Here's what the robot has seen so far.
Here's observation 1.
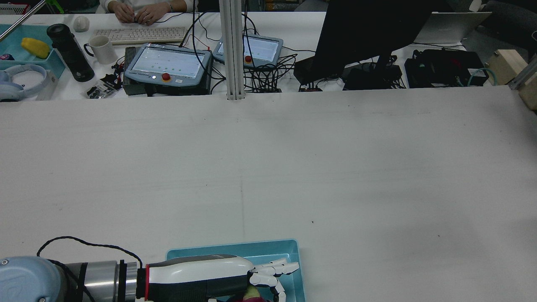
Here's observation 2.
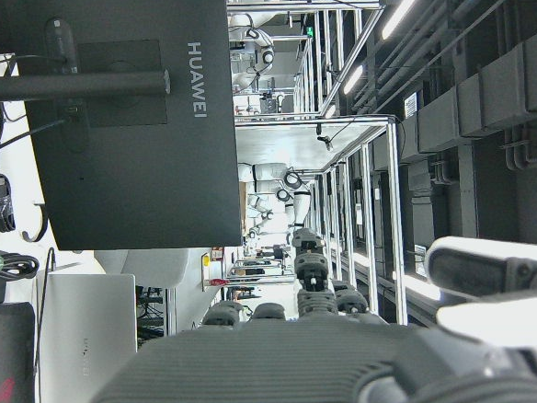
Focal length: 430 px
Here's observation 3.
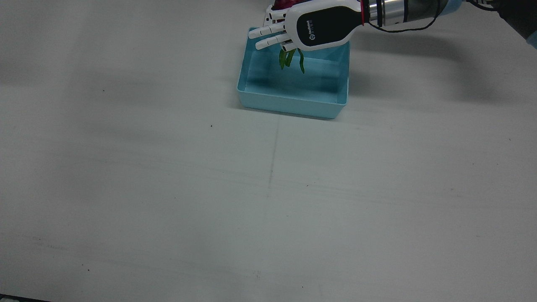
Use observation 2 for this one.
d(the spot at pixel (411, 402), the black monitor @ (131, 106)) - 64.4 centimetres
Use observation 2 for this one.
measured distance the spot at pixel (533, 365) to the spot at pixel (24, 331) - 73.8 centimetres
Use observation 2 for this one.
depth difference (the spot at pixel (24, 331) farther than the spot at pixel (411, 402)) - 59.2 centimetres
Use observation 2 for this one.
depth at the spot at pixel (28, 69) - 64.9 centimetres
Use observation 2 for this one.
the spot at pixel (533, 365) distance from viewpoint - 7.7 centimetres
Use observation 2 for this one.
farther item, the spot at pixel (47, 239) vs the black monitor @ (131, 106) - the spot at pixel (47, 239)
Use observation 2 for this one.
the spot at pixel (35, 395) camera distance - 72.4 centimetres
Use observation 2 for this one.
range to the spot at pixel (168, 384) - 8.3 centimetres
